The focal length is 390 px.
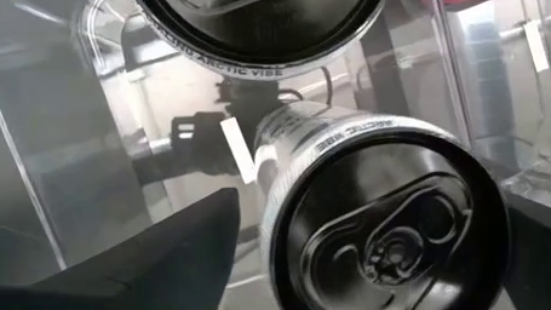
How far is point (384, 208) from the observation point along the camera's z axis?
0.251 ft

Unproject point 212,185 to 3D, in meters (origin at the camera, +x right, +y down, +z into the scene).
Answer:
(-0.036, 0.018, 0.237)

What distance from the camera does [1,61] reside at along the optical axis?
0.220 metres

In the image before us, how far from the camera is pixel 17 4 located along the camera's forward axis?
213 mm

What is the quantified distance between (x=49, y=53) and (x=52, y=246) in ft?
0.358

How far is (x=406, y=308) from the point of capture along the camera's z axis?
0.082m

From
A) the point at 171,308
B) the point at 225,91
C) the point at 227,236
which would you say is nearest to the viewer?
the point at 171,308

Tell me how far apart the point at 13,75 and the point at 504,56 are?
28.1cm

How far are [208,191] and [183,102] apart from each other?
5.4 cm

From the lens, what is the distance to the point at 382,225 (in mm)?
77

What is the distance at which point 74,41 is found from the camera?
0.218 meters

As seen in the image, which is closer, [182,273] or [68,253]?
[182,273]

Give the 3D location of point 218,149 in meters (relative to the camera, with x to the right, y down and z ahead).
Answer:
(-0.032, -0.003, 0.233)

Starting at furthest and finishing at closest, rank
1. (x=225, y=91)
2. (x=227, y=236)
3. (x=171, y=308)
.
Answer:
(x=225, y=91)
(x=227, y=236)
(x=171, y=308)

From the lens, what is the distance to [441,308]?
0.269 ft

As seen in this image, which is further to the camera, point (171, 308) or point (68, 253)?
point (68, 253)

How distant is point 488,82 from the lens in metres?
0.230

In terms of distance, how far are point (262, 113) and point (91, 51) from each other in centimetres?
9.6

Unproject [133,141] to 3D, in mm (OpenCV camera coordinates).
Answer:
(-79, -8, 231)

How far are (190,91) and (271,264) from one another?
163 mm

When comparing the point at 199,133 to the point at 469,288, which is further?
the point at 199,133

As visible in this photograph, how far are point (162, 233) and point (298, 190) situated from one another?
0.027 metres

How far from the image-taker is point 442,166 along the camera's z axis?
7.6 cm
